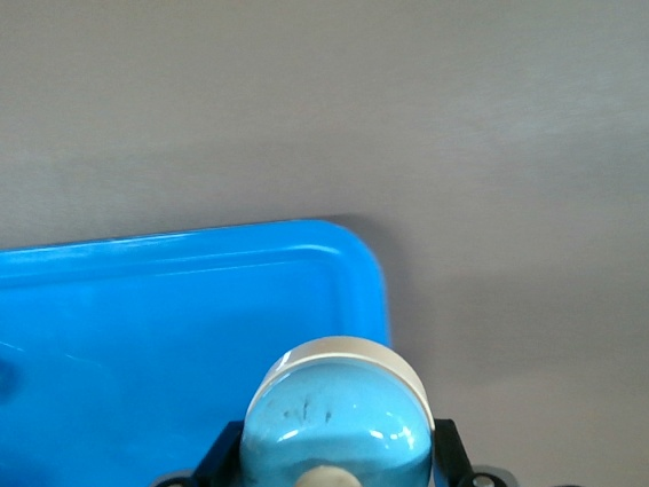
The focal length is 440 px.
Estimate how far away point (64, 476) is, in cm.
28.0
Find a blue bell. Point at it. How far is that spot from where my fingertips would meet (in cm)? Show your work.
Where the fingertips would meet: pixel (339, 438), depth: about 16.4 cm
Blue bell: pixel (334, 440), depth: about 11.7 cm
Ahead = object depth - fingertip depth = 11.7 - 16.4 = -4.7 cm
Right of the fingertips: about 0.2 cm
Down from the fingertips: about -1.6 cm
Straight-line distance = sqrt(ahead^2 + right^2 + down^2) = sqrt((-4.7)^2 + 0.2^2 + (-1.6)^2) = 5.0 cm
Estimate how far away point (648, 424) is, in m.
0.27
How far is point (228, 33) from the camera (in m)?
0.23
